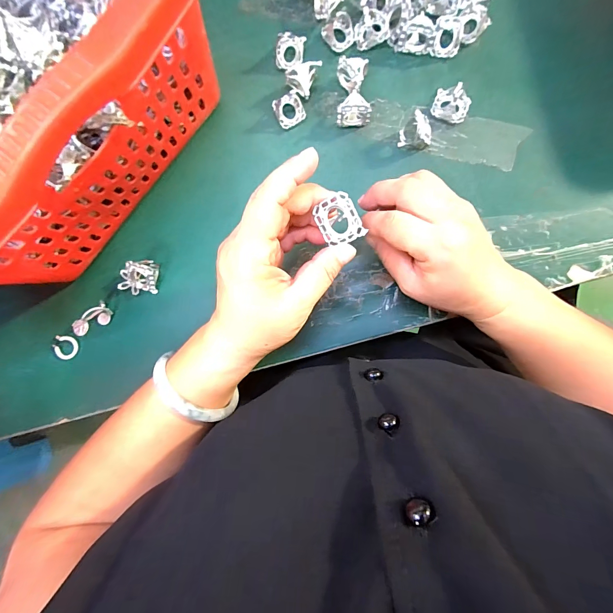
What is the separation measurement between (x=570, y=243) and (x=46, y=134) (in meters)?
0.383

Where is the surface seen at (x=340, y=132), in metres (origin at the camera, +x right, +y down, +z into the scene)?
(0.032, -0.166, 0.307)

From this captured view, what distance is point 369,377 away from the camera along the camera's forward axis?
0.208 meters

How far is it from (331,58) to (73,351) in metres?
0.381

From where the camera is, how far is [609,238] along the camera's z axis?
0.281 metres

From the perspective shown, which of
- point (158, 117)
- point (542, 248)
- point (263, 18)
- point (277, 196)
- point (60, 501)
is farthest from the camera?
point (263, 18)

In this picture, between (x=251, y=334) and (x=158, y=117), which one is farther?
(x=158, y=117)

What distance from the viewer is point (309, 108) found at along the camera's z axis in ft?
1.014

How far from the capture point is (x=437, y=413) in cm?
16.5

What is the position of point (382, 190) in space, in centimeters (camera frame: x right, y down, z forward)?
(5.5, -8.4, 23.4)

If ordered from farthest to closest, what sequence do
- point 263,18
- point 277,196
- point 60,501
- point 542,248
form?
point 263,18, point 542,248, point 60,501, point 277,196

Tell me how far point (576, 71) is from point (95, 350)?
519mm

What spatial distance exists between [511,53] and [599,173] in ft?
0.450

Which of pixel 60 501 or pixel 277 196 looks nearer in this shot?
pixel 277 196

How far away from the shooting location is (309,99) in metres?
0.310

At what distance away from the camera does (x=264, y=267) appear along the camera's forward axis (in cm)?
18.8

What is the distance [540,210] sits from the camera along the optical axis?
0.286 meters

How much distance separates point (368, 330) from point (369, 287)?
4.0cm

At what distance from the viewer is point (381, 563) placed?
115mm

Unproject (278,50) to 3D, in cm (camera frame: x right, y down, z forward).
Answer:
(-2.7, -24.6, 30.9)

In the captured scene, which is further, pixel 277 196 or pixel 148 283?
pixel 148 283

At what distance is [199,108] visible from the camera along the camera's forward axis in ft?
0.955
